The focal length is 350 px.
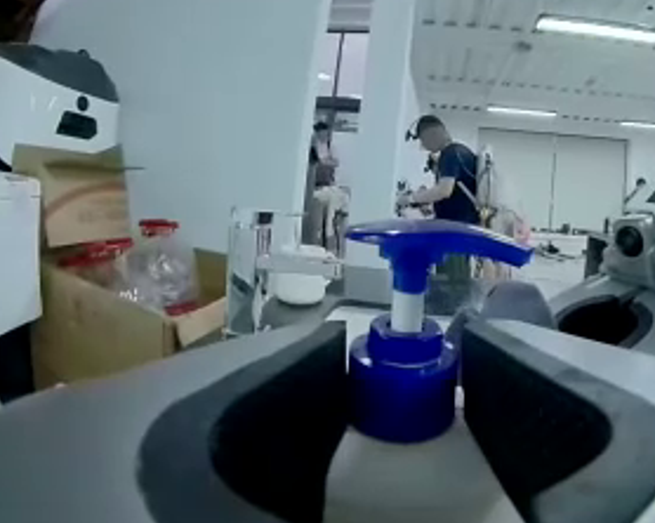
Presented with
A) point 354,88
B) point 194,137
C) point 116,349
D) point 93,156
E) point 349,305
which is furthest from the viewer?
point 354,88

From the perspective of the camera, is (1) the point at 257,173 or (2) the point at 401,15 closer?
(1) the point at 257,173

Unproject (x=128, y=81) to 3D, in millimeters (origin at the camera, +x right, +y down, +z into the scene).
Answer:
(-852, -675, 1291)

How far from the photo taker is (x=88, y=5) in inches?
52.13

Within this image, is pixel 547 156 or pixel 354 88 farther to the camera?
pixel 354 88

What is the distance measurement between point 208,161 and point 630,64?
4.770m

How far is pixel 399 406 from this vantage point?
0.341ft

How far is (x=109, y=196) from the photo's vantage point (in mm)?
1030

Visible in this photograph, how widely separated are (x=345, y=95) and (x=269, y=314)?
5453mm

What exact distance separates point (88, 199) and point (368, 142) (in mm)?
1436

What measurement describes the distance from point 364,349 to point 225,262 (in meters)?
1.186

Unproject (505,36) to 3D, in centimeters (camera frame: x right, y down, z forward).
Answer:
(184.0, -231.8, 290.1)

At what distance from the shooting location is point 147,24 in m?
1.239

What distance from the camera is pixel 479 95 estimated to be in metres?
3.897

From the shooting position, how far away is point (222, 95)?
46.99 inches

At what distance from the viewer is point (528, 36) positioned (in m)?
2.727

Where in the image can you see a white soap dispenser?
(389, 498)

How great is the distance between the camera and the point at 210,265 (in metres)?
1.263
